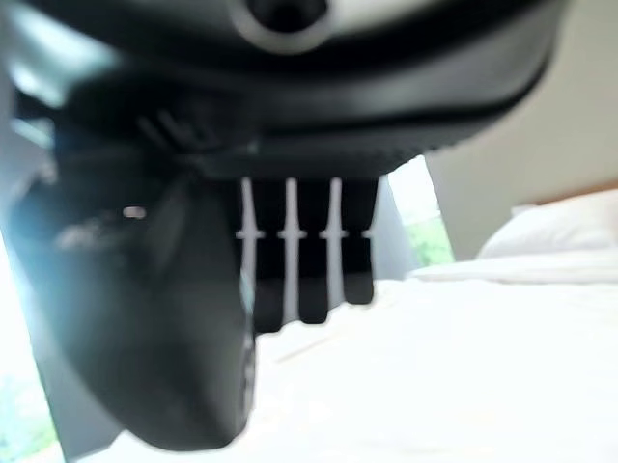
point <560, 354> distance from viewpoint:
0.46 meters
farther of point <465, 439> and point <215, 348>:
Point <465, 439>
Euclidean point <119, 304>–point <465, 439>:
0.45 meters
